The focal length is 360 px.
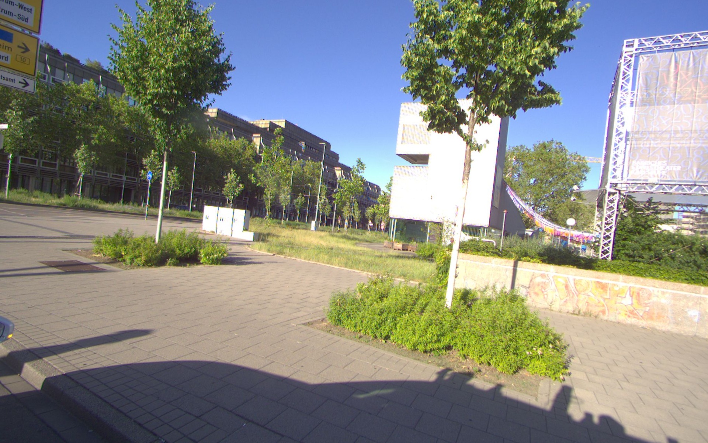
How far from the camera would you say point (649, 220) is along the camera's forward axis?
13468mm

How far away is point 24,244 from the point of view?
872 centimetres

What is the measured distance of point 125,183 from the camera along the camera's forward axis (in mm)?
65366

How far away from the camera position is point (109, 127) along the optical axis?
2063 inches

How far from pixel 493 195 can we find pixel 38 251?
30663mm

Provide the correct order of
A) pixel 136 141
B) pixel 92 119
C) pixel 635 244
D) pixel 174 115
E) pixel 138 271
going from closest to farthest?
1. pixel 138 271
2. pixel 174 115
3. pixel 635 244
4. pixel 92 119
5. pixel 136 141

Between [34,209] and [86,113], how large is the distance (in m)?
37.5

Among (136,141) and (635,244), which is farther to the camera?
(136,141)

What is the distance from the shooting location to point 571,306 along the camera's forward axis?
774 cm

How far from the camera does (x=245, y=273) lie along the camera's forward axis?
315 inches

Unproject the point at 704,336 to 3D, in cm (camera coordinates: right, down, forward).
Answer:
(642, 186, 669)

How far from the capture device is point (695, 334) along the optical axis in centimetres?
675

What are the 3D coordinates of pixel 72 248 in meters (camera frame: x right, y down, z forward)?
(-6.98, 0.40, 8.97)

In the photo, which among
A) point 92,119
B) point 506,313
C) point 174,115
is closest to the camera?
point 506,313

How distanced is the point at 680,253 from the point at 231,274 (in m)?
14.2

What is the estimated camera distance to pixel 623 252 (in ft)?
45.5

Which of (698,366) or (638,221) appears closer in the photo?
(698,366)

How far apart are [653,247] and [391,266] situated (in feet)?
30.6

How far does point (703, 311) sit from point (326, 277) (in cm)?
737

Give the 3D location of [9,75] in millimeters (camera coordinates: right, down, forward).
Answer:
(-8576, -3701, 9001)

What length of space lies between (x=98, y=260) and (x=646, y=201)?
68.3ft

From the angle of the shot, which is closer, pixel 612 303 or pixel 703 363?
pixel 703 363

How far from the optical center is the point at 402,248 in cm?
2834
